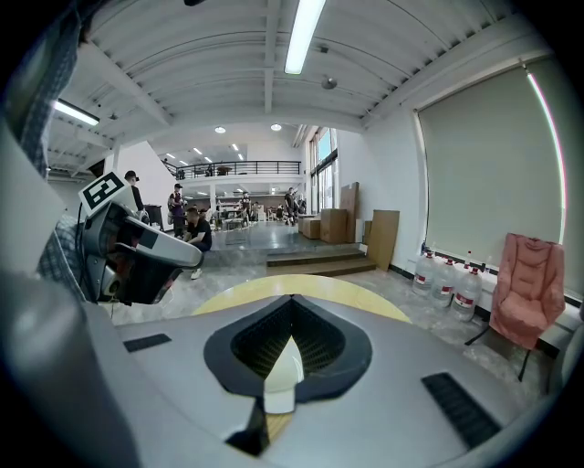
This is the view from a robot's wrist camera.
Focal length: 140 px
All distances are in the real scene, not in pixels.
Quick check: how far is the spot at pixel (415, 217) from the spot at pixel (321, 262)? Tell me briefly. -> Around 1.56 meters.
Which is the closer of the two, the spot at pixel (286, 260) or the spot at pixel (350, 143)? Tell me briefly. -> The spot at pixel (286, 260), by the look of it.
farther from camera: the spot at pixel (357, 122) or the spot at pixel (192, 280)? Answer in a sentence. -> The spot at pixel (357, 122) is the more distant one.
